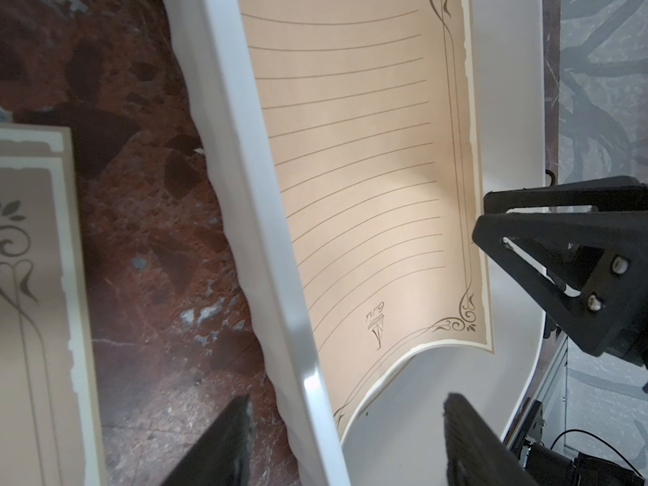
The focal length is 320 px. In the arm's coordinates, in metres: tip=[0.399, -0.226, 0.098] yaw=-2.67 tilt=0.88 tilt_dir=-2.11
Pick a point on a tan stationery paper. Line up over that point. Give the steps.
Tan stationery paper: at (358, 24)
Where the gripper would land: (325, 396)
Offset right in the picture ≈ 0.075 m
Offset up in the picture ≈ 0.157 m
Picture right, in the arm's axes = (cos(yaw), sin(yaw)) = (cos(-2.67), sin(-2.67)) = (-0.891, -0.454)
Picture up, in the arm's axes = (-sin(yaw), cos(yaw)) = (0.454, -0.891)
Move = offset right * picture right + offset up * picture up = 0.075 * (-0.891, -0.454) + 0.157 * (0.454, -0.891) = (0.004, -0.174) m
Goal = tip + move = (0.399, -0.226) + (0.004, -0.174) = (0.403, -0.400) m
Length of the move = sqrt(0.004^2 + (-0.174)^2) = 0.174 m
Lined up to begin with (within 0.02 m)? 0.174 >= 0.02, so no
